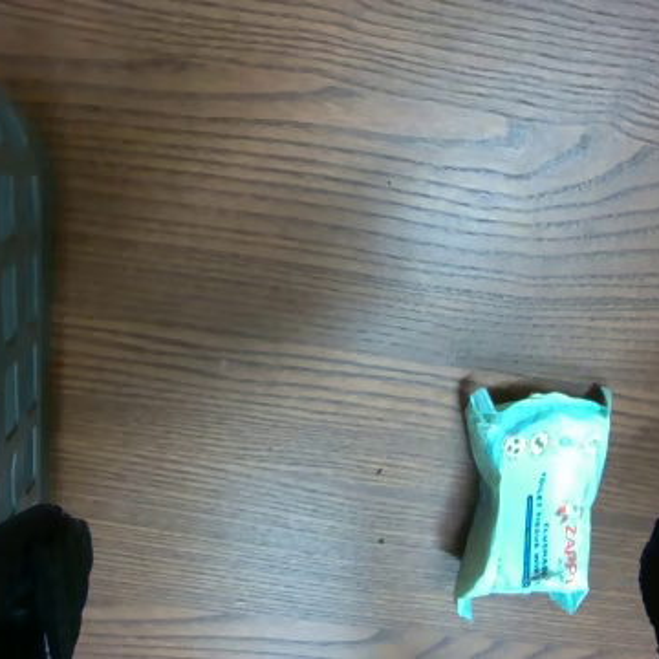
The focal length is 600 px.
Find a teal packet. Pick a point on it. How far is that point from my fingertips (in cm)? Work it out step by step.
Where the fingertips would meet: at (353, 541), depth: about 9.5 cm
Teal packet: at (537, 436), depth: about 28.5 cm
Forward = object depth - fingertip depth = 28.5 - 9.5 = 19.0 cm
Right of the fingertips: about 8.6 cm
Down from the fingertips: about 1.7 cm
Straight-line distance = sqrt(forward^2 + right^2 + down^2) = sqrt(19.0^2 + 8.6^2 + 1.7^2) = 20.9 cm
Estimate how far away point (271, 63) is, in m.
0.261
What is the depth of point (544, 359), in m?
0.302
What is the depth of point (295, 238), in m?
0.281
